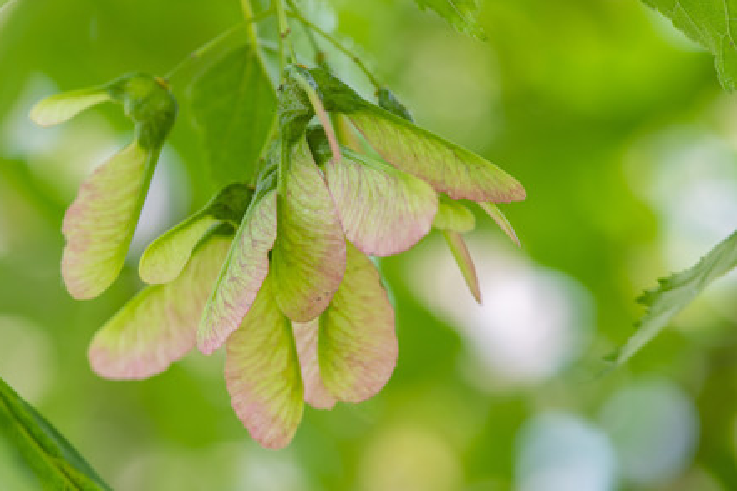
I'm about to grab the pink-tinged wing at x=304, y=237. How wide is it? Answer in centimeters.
0.8 centimeters
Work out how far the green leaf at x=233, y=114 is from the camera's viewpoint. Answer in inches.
10.4 inches
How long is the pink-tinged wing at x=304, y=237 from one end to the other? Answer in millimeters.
22 millimeters
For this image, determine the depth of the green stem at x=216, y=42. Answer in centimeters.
23.7 centimeters
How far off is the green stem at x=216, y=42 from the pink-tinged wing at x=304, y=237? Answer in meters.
0.054 meters
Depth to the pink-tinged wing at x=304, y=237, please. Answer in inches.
7.6 inches
